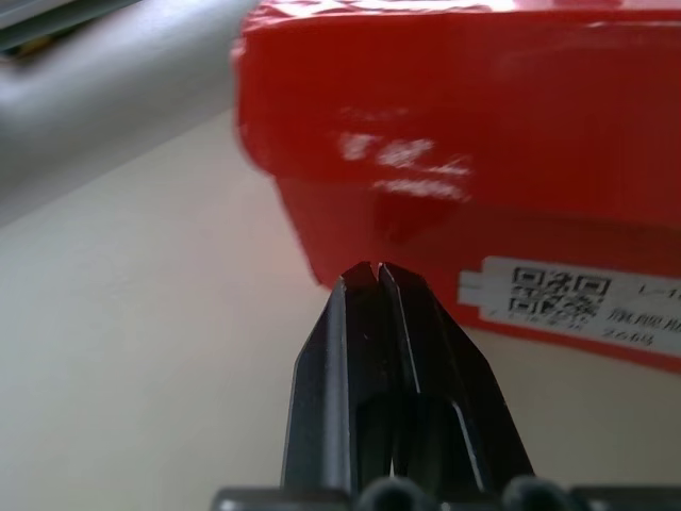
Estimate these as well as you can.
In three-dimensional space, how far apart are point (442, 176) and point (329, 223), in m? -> 0.035m
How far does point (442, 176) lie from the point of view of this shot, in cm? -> 7.1cm
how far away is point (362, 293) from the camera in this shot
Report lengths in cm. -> 8.0cm
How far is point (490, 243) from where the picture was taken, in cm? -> 8.6cm
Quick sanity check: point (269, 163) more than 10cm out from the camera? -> no
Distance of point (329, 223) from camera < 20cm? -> yes
